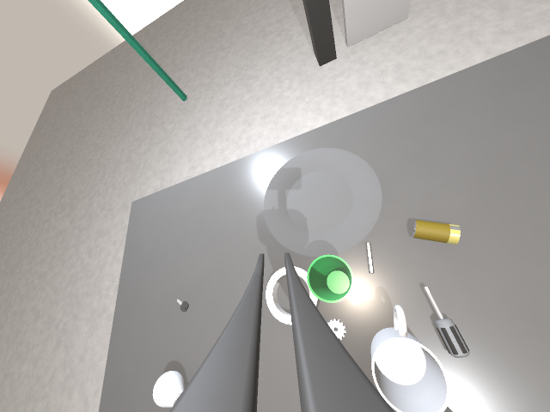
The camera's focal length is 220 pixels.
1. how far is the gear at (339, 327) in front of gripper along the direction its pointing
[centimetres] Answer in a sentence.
Looking down the gripper's axis, the fingertips are behind the gear at (339, 327) by 16.0 centimetres.
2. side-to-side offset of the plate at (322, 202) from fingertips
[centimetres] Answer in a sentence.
The left-right offset of the plate at (322, 202) with respect to the end effector is 11.4 centimetres right.
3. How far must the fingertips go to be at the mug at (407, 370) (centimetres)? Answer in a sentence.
Measured from the fingertips, the mug at (407, 370) is 35.2 centimetres away.
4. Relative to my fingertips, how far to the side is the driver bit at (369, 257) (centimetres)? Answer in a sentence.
I need to move sideways to line up with the driver bit at (369, 257), and the move is 18.3 centimetres right.
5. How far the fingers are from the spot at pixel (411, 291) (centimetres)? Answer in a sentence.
The straight-line distance between the gripper tips and the spot at pixel (411, 291) is 34.1 centimetres.
